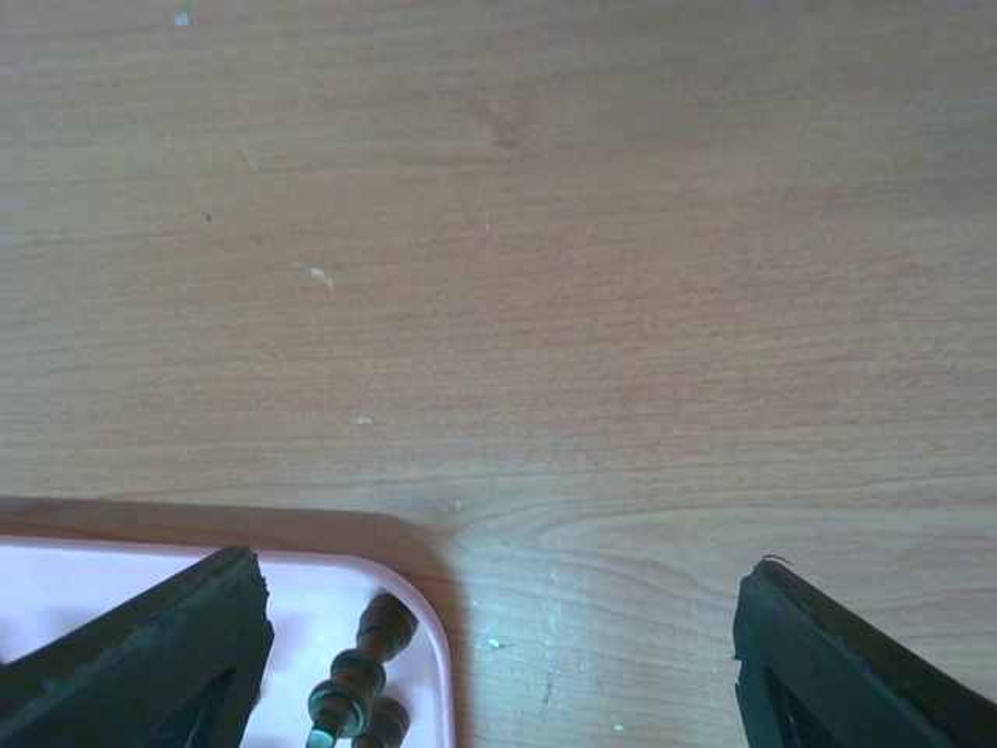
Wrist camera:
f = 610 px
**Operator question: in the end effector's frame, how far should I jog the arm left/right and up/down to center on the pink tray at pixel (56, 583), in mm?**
167 mm left, then 96 mm down.

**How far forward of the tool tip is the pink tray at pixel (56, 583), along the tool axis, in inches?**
About 3.7 in.

